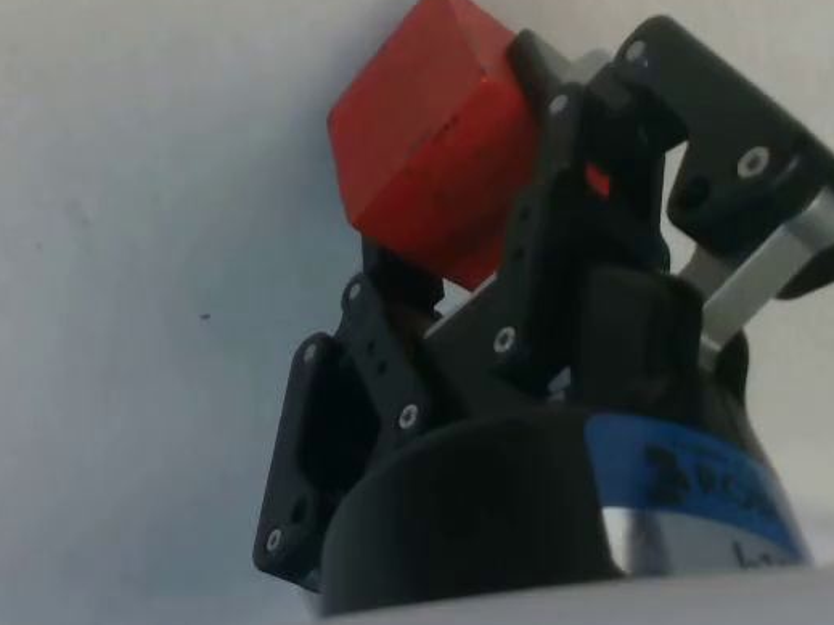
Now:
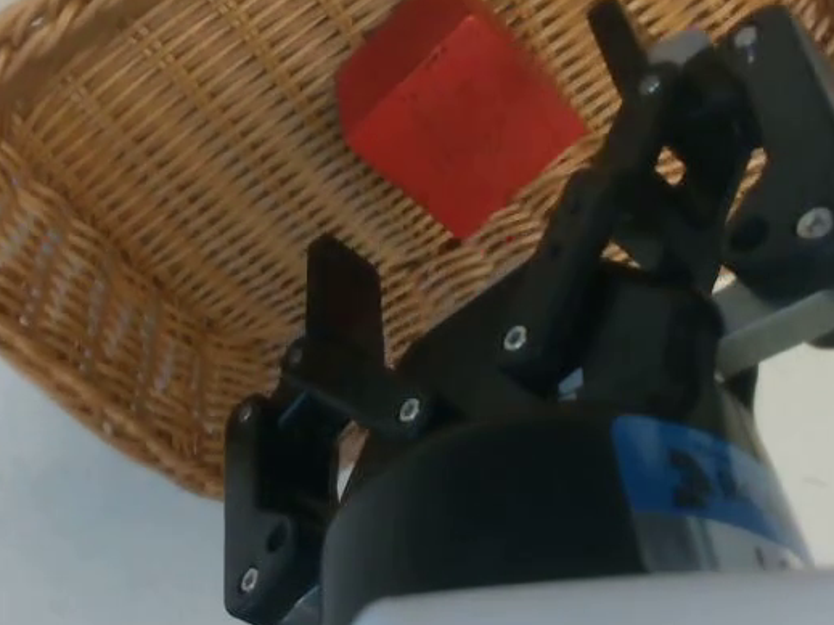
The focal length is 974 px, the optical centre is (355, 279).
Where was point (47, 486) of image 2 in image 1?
out of view
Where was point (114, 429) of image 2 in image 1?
out of view
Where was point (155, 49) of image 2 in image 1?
out of view
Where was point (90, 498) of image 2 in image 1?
out of view
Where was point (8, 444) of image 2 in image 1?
out of view
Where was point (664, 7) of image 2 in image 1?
out of view
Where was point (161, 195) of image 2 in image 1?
out of view
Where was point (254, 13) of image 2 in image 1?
out of view
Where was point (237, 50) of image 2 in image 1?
out of view
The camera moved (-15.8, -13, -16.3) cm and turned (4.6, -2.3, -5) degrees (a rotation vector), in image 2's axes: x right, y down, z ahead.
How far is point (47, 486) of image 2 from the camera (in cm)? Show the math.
Match in image 1: out of view, so can't triangulate
Estimated depth ≈ 42.5 cm
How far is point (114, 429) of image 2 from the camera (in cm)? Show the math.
Match in image 1: out of view, so can't triangulate
Estimated depth ≈ 33.4 cm
